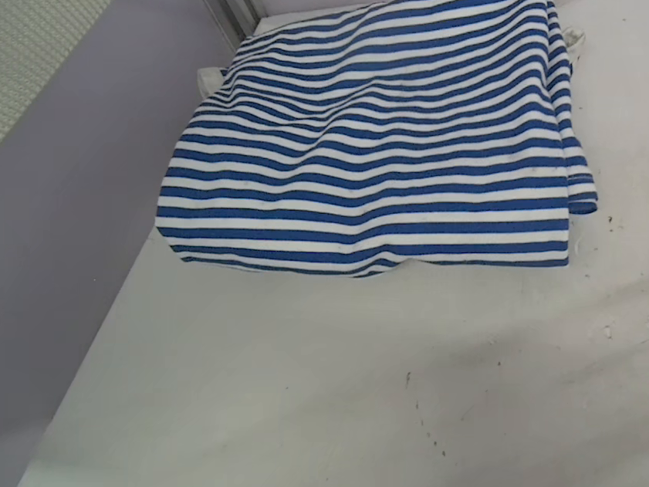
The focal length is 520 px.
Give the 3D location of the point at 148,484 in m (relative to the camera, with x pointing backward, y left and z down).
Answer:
(-0.281, 0.082, 0.112)

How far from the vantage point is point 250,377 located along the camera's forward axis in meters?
0.291

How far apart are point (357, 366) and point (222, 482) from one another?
80 millimetres

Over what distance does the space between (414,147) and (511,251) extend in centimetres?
7.2

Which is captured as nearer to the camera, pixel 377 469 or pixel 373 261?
pixel 377 469

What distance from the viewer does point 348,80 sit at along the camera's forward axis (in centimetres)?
31.5

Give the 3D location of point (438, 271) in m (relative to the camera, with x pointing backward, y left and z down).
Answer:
(-0.277, -0.062, 0.014)

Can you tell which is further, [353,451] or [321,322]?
[321,322]

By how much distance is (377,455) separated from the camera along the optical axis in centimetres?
23.3

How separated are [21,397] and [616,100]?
1.273 ft

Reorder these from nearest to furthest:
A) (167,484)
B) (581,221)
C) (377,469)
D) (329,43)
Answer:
(377,469) < (581,221) < (167,484) < (329,43)

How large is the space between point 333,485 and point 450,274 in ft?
0.370

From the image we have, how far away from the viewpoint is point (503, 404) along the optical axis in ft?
0.717

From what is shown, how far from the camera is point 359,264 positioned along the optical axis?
259mm

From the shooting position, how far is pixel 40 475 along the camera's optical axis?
31.6 centimetres

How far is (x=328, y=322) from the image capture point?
11.40 inches

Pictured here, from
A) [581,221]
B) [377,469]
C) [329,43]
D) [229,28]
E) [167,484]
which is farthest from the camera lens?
[229,28]

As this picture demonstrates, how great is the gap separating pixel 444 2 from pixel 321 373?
0.207 meters

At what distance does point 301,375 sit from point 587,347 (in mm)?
144

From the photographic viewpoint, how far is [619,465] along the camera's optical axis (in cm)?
18.2

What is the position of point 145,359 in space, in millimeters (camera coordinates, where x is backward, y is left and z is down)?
(-333, 97, 64)

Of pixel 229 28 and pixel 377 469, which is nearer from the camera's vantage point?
pixel 377 469

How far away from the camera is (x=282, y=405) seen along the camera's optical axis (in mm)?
272
